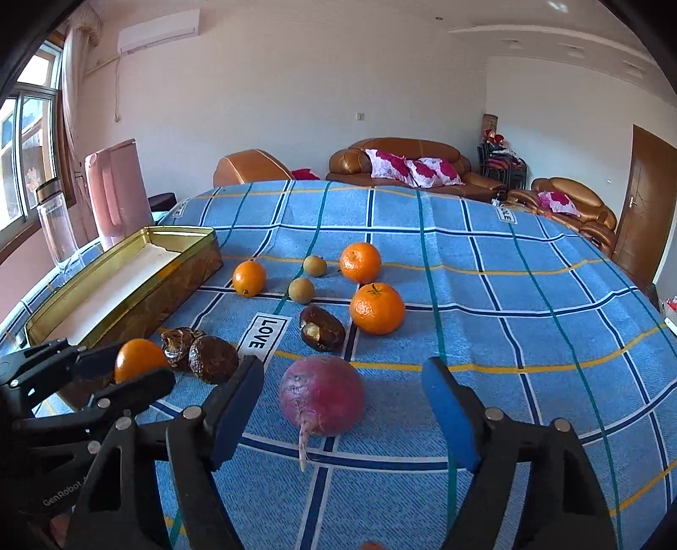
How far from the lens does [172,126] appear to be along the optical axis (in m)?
1.632

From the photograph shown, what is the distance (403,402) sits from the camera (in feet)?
0.551

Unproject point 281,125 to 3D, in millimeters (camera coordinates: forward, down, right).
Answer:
(2144, -1636, -596)

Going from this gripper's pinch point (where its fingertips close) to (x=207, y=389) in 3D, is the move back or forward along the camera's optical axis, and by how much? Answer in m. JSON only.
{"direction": "forward", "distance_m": 0.044}

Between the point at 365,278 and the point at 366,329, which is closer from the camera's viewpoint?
the point at 366,329

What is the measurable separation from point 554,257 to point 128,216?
0.754m

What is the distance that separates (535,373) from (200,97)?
2749 mm

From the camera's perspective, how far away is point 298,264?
1.086ft

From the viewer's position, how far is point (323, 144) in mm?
2454

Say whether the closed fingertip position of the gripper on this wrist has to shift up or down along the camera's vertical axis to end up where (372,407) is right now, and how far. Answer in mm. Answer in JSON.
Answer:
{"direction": "down", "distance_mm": 44}

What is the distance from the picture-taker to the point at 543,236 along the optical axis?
0.330m

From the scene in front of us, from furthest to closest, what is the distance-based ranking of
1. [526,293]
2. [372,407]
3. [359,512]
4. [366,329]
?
1. [526,293]
2. [366,329]
3. [372,407]
4. [359,512]

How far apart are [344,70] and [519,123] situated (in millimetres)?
2826

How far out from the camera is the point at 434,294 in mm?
270

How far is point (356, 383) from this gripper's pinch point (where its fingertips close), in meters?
0.020

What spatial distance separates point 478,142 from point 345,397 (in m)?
4.676

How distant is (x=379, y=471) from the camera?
127mm

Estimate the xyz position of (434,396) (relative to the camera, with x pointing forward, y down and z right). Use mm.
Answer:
(98, 44, 39)

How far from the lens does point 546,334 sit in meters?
0.207

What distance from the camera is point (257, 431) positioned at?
0.485 ft

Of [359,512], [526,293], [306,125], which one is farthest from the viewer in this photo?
[306,125]

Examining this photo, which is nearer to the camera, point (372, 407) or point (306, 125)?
point (372, 407)

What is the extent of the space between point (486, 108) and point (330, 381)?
496.4 centimetres

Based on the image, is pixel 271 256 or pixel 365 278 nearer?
pixel 365 278

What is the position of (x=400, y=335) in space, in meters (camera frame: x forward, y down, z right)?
(0.223, 0.039, 0.052)

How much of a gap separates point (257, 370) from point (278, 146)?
267.6 centimetres

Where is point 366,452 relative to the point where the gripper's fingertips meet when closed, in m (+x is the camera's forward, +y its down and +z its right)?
(0.009, 0.063, 0.014)
